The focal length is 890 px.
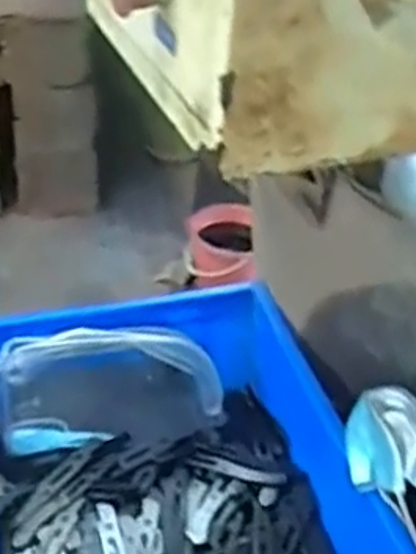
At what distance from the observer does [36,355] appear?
0.81 m

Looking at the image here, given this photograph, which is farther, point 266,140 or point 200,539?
point 200,539

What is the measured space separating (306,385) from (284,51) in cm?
40.4

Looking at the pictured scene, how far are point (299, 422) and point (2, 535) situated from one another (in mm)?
265

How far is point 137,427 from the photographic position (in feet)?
2.81

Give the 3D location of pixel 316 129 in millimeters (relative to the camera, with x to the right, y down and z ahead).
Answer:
(64, -88, 519)

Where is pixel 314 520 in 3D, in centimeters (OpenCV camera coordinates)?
(8.7, 19.4, 74.2)

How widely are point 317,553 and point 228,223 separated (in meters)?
1.49

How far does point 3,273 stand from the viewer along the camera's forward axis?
7.453 ft

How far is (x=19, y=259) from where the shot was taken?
2273 mm

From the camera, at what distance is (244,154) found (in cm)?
51.0

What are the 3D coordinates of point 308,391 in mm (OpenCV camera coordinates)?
(91, 101, 811)

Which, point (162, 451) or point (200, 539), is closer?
point (200, 539)

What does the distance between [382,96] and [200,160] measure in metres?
1.83

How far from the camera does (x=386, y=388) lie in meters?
0.69

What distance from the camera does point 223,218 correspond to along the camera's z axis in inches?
85.35

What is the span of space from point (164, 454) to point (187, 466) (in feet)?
0.08

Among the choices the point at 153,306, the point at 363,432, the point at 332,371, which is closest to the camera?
the point at 363,432

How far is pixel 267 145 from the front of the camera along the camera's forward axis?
51.4cm

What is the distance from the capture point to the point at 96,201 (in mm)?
2558

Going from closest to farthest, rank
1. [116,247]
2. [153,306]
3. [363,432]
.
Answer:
[363,432] → [153,306] → [116,247]

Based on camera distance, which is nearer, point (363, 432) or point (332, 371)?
point (363, 432)

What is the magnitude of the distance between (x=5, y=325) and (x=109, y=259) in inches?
56.54
